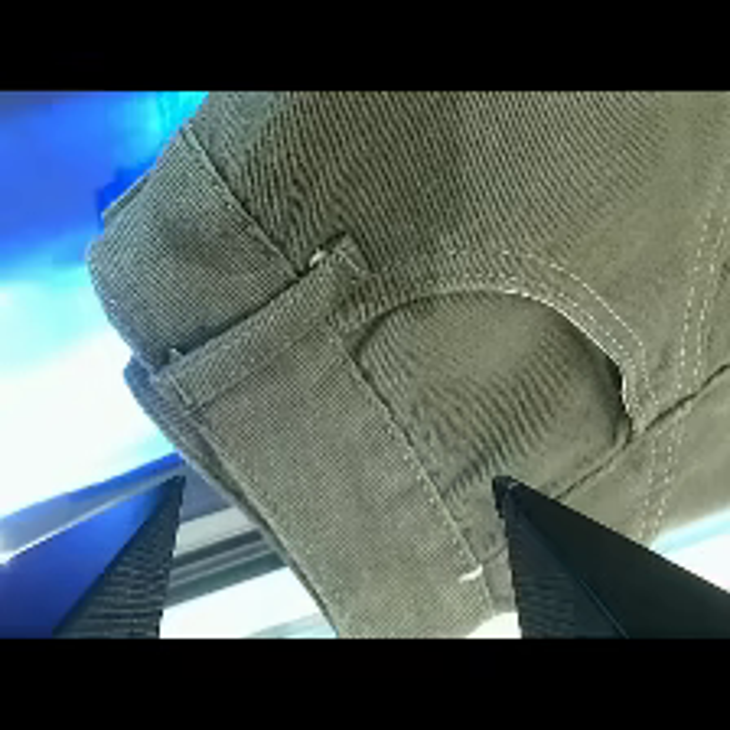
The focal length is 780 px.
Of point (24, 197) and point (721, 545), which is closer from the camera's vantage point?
point (24, 197)

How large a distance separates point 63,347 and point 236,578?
0.347 ft

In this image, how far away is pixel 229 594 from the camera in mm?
287

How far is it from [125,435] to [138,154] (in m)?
0.09

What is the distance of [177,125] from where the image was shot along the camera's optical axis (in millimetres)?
214

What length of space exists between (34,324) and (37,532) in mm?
76

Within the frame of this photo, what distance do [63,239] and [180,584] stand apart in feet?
0.43

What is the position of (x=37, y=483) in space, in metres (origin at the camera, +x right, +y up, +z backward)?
(-0.099, -0.035, -0.255)

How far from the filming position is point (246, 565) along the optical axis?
0.28 metres

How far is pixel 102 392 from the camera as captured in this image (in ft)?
0.80

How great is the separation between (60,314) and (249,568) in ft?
0.37

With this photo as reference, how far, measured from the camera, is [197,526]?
27.3 centimetres

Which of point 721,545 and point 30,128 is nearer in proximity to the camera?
point 30,128

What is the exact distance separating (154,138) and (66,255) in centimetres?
4.3

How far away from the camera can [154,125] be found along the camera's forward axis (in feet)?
0.70

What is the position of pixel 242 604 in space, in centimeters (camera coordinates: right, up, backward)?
(-3.6, -8.4, -29.0)

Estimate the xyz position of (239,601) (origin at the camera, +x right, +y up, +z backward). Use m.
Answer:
(-0.037, -0.083, -0.289)

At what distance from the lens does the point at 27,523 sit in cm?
26.2

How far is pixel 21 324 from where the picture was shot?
232mm

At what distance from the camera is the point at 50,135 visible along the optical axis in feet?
0.69
